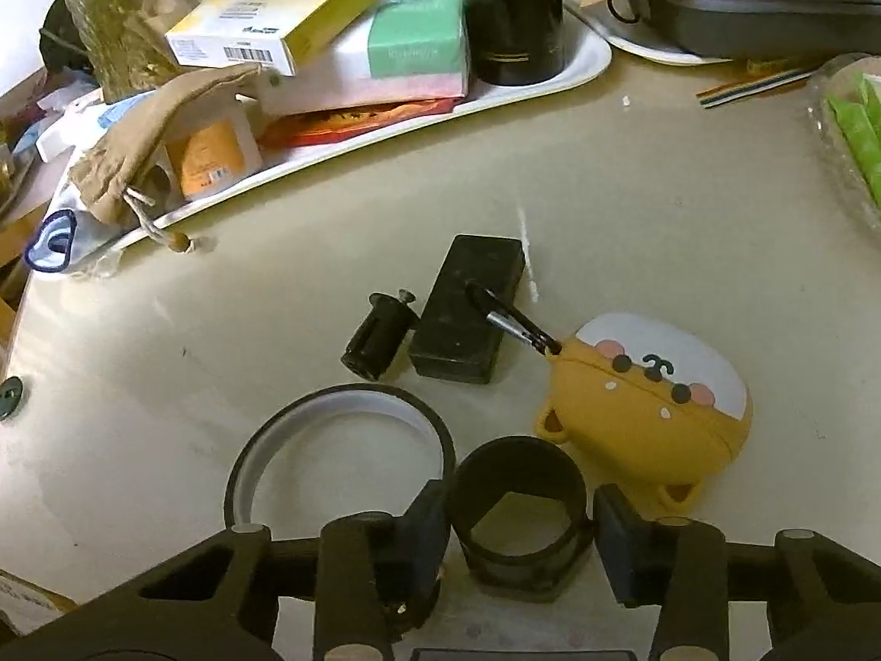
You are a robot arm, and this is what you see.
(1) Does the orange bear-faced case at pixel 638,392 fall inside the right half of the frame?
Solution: yes
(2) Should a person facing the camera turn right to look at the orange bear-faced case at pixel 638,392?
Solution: no
